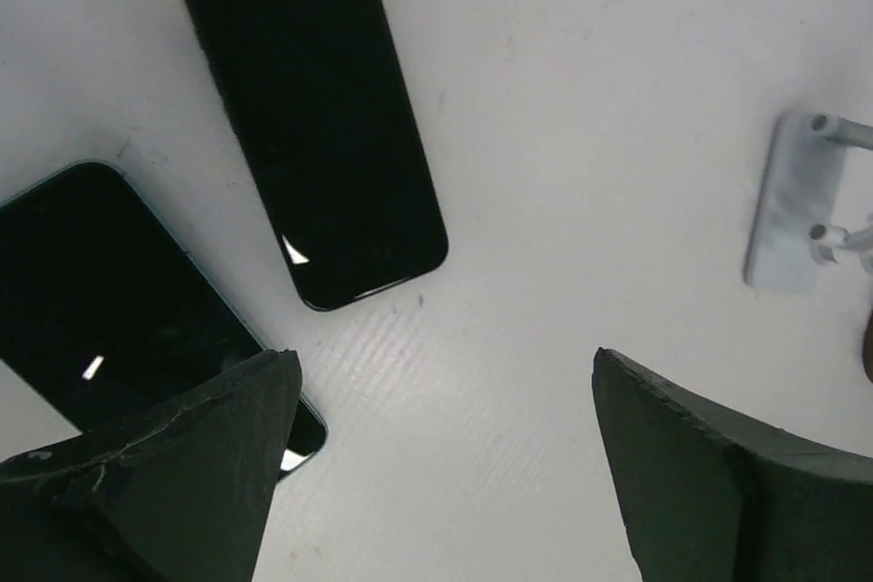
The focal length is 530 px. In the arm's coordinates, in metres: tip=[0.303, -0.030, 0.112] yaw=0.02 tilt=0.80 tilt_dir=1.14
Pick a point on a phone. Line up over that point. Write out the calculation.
Phone: pixel (64, 275)
Where the gripper would land: (359, 303)
Offset right in the image ≈ -0.107 m
Offset up in the image ≈ 0.019 m
Image right, in the arm's axes = (cos(yaw), sin(yaw)) = (cos(0.02), sin(0.02)) = (1.000, 0.020)
Image up, in the arm's axes = (-sin(yaw), cos(yaw)) = (-0.020, 1.000)
Move = offset right · image right + offset up · image up = -0.107 · (1.000, 0.020) + 0.019 · (-0.020, 1.000) = (-0.107, 0.017) m
New position = tip + move = (0.303, -0.030) + (-0.107, 0.017) = (0.196, -0.013) m
Distance to move = √((-0.107)² + 0.017²) = 0.108 m
Lined up before moving (within 0.02 m)? 0.108 ≥ 0.02, so no
